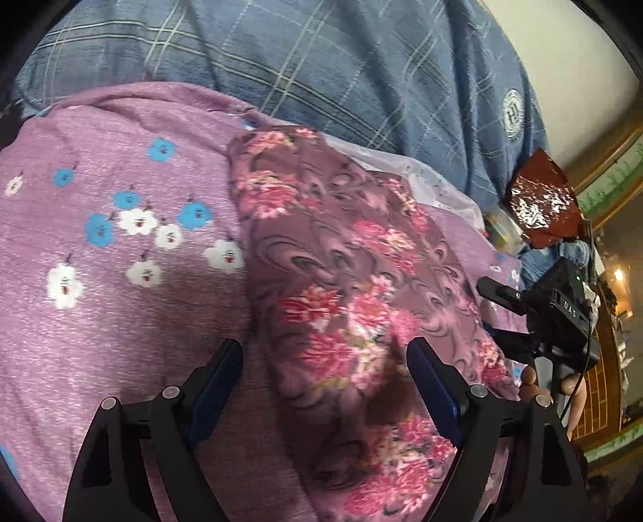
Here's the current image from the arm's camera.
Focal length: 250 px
I want to know how far the spot at pixel (x=321, y=95) is from the camera.
Approximately 28.0 cm.

Find the depth of the spot at pixel (x=401, y=300).
Approximately 18.2 cm.

Would you say the spot at pixel (x=397, y=160) is behind the spot at pixel (x=277, y=427), depth-wise, from the camera's view? Write 1 for yes and 0 for no.
1

How far is the spot at pixel (x=401, y=300) from the spot at pixel (x=470, y=233)?
Approximately 32.6 cm.

Work out how far the spot at pixel (x=321, y=95) is from the spot at pixel (x=326, y=449).
Approximately 38.2 cm.

Next: the spot at pixel (x=470, y=233) or the spot at pixel (x=326, y=449), which is closer to the camera?
The spot at pixel (x=326, y=449).

